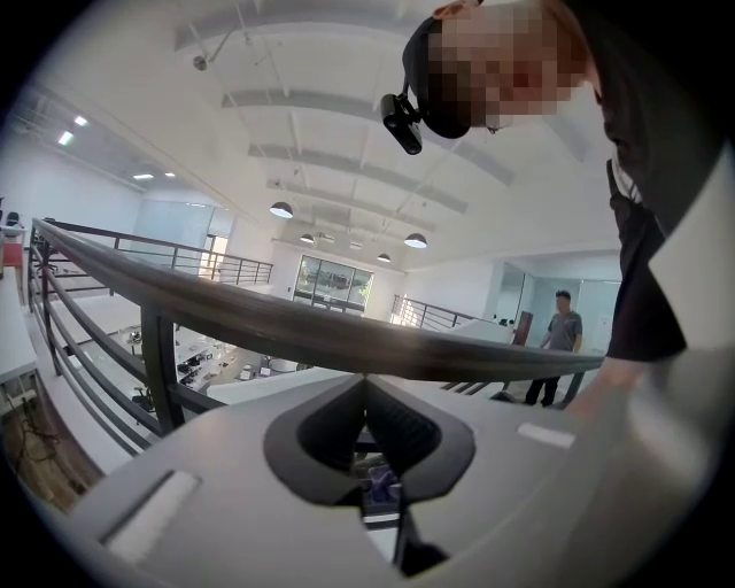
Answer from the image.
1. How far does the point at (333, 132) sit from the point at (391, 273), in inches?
192.0 inches
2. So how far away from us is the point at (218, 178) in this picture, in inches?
89.6 inches
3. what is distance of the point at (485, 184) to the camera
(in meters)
2.355 meters
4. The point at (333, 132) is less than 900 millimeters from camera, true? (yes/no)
no
